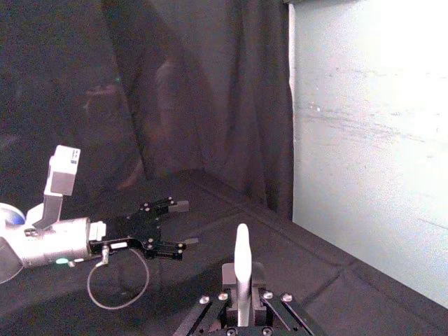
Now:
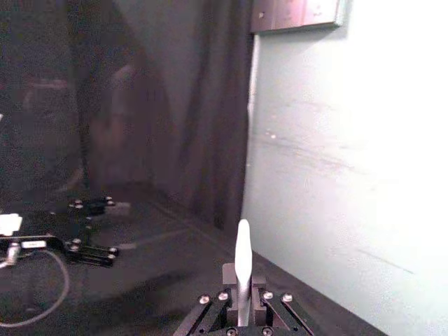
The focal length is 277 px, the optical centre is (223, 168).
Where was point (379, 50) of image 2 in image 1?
[436, 0]
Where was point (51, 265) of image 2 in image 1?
[133, 257]
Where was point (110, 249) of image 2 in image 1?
[179, 245]
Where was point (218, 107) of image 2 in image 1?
[259, 87]
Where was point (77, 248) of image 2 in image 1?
[152, 246]
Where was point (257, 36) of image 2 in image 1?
[291, 5]
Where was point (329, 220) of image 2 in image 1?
[384, 190]
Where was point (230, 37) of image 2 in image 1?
[263, 12]
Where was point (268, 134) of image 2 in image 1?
[312, 108]
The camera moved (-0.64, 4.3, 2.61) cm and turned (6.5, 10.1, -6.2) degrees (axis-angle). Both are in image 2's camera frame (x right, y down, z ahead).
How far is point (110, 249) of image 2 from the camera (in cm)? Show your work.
In image 1: (179, 245)
Lens distortion: small
Corrected for the turn = (179, 245) rotated by (-6.5, -10.1, 6.2) degrees = (113, 276)
Disparity in y = 276 - 249 = 27 px
Pixels from centre = 276 - 168 = 108 px
Depth = (focal length * move down - pixels from centre * move ahead) / disparity = (277 * 4.3 - 108 * 2.61) / 27 = (1191.1 - 281.88) / 27 = 909.22 / 27 = 33.7 cm
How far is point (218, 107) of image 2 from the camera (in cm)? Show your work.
In image 1: (259, 87)
Lens distortion: small
Corrected for the turn = (259, 87) rotated by (-6.5, -10.1, 6.2) degrees = (216, 122)
Disparity in y = 122 - 107 = 15 px
Pixels from centre = 122 - 168 = -46 px
Depth = (focal length * move down - pixels from centre * move ahead) / disparity = (277 * 4.3 - (-46) * 2.61) / 15 = (1191.1 - (-120.06)) / 15 = 1311.16 / 15 = 87.4 cm
